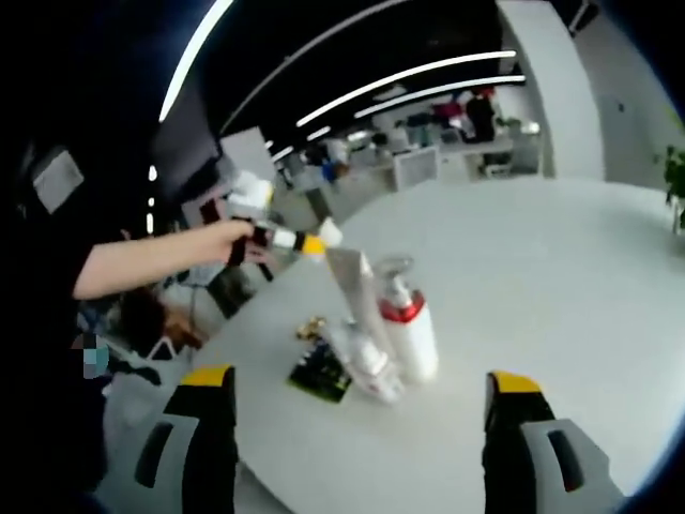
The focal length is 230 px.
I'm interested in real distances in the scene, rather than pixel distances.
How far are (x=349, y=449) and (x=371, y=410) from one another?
59 mm

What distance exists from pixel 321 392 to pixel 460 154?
2.37 m

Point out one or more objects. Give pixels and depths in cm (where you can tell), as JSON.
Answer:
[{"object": "small dark packet", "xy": [319, 376], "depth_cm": 31.5}, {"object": "red-collared pump bottle", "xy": [408, 327], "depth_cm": 19.8}, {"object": "smaller clear bottle", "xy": [369, 363]}]

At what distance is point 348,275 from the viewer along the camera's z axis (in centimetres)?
22.3

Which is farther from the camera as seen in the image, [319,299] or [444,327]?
[319,299]

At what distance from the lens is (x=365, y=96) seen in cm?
374.3

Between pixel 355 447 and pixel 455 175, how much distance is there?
94.41 inches

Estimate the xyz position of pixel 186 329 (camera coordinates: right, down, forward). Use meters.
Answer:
(-1.236, 0.447, 1.283)

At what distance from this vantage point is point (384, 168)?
2.40 m

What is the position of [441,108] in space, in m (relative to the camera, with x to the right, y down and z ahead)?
(1.700, -3.155, 3.431)

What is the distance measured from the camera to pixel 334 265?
23.3 cm

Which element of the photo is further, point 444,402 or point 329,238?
point 329,238

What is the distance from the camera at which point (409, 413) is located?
22.1 cm

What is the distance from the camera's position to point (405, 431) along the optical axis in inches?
8.03

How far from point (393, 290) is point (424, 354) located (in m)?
0.09

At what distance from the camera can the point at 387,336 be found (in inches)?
8.79

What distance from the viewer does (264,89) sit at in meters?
2.71

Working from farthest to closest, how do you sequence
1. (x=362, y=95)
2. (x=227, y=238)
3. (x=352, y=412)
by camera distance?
1. (x=362, y=95)
2. (x=227, y=238)
3. (x=352, y=412)
